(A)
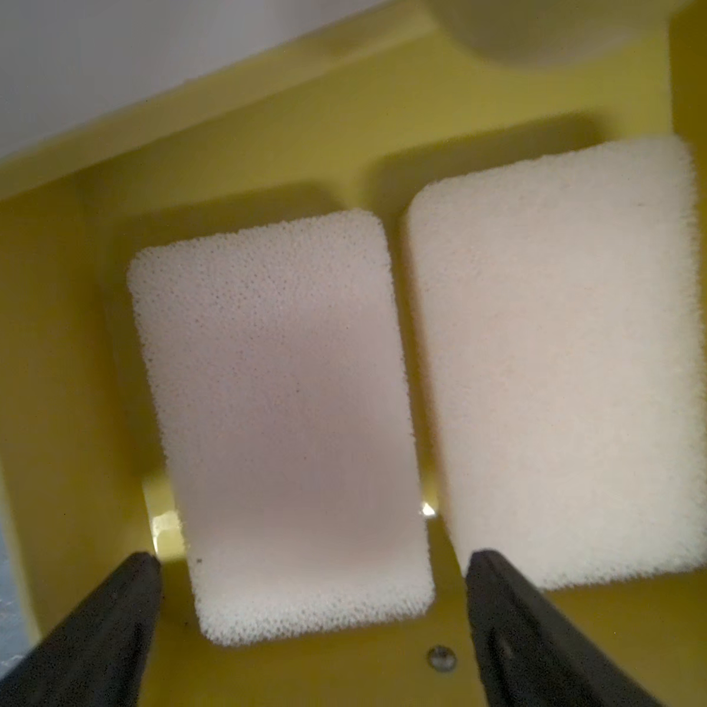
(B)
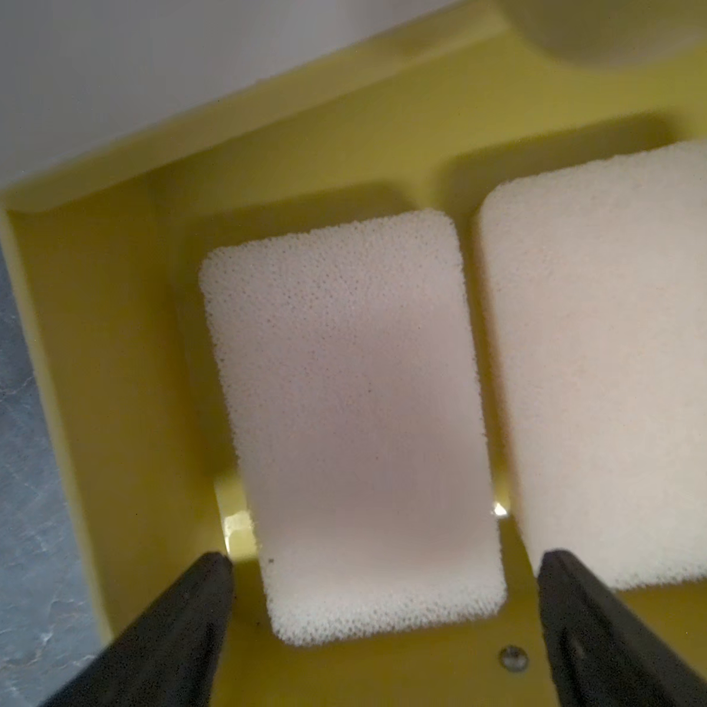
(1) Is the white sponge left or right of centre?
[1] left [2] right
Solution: 2
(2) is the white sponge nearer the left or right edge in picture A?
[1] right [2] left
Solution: 1
